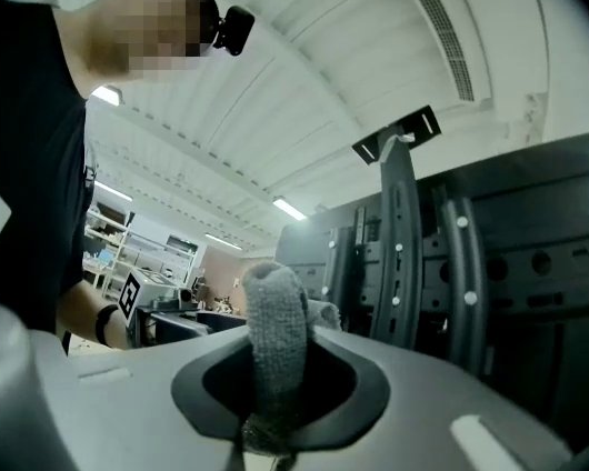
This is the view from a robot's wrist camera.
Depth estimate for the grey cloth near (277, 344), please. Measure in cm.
7.1 centimetres.
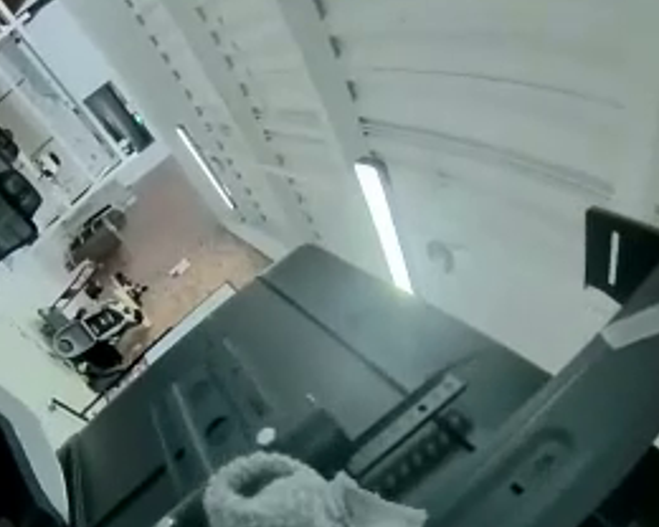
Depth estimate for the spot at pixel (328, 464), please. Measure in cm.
22.2 centimetres.
